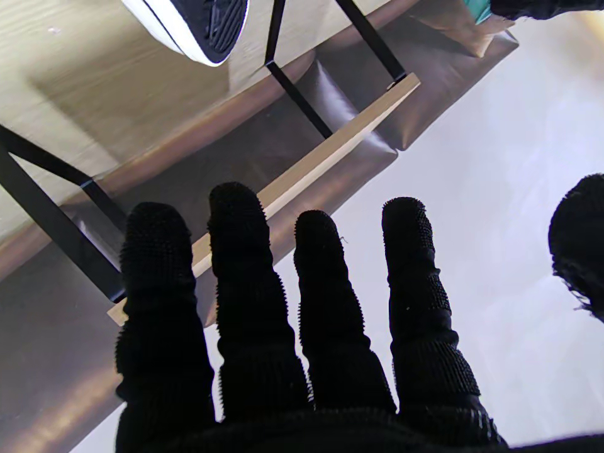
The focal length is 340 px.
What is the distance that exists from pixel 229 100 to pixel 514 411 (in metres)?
0.61

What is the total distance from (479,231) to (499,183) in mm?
97

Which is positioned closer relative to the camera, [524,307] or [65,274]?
[65,274]

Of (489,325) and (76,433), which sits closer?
(76,433)

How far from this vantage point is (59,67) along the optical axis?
9.87 inches

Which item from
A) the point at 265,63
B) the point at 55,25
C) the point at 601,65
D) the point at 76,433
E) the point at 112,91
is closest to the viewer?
the point at 55,25

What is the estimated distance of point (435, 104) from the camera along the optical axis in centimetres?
55.9

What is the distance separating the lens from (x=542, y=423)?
0.48m

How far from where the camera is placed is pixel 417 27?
0.58 m

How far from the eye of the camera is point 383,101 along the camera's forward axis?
0.29 m

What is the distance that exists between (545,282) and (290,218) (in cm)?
42.8

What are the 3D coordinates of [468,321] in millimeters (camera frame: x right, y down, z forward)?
(247, 141, 491)

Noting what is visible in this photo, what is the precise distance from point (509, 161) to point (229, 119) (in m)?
0.47

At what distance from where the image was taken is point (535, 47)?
632mm

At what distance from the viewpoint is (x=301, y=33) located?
462 millimetres

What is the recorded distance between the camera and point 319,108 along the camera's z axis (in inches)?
20.54

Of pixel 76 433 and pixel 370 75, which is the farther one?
pixel 370 75

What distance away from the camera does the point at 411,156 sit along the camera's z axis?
531mm

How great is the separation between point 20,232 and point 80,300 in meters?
0.10

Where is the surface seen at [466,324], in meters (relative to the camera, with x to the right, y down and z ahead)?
(0.243, 0.146, 0.490)

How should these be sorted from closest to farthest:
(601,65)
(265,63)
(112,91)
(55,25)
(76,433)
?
(55,25), (112,91), (76,433), (265,63), (601,65)

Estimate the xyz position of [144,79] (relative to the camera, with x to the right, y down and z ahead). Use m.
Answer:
(-0.143, -0.135, 0.326)

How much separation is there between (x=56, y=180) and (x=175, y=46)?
24.0 cm
